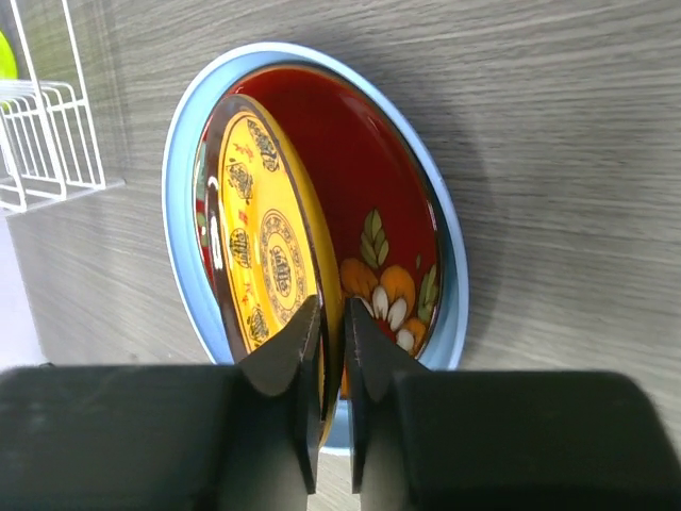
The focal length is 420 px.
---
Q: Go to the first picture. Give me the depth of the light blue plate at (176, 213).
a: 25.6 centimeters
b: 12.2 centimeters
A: a: 25.6 centimeters
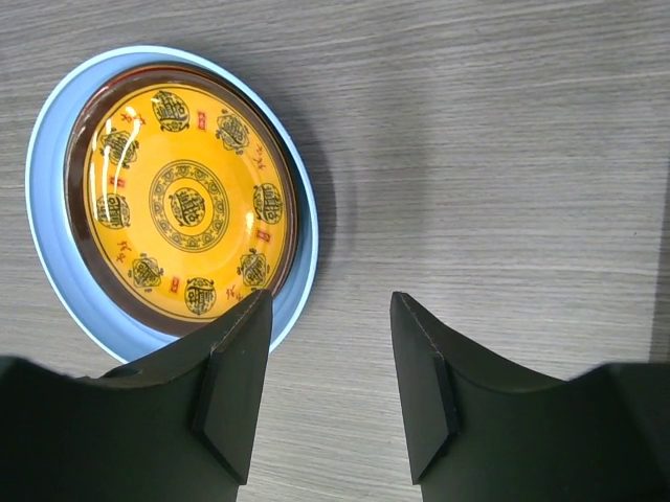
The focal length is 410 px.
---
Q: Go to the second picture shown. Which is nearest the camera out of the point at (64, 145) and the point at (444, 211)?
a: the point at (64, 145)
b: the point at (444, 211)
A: b: the point at (444, 211)
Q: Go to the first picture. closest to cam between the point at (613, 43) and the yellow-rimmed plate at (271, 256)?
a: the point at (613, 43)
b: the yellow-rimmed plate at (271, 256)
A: a: the point at (613, 43)
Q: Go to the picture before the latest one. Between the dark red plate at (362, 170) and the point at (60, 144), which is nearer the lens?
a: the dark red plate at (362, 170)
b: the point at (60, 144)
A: a: the dark red plate at (362, 170)
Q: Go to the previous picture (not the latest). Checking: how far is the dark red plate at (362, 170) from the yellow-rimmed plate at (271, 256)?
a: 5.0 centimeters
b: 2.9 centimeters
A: a: 5.0 centimeters
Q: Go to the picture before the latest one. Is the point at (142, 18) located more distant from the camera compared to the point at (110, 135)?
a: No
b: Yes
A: a: No
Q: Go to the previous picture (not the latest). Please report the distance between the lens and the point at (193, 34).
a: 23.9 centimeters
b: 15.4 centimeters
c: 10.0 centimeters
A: a: 23.9 centimeters
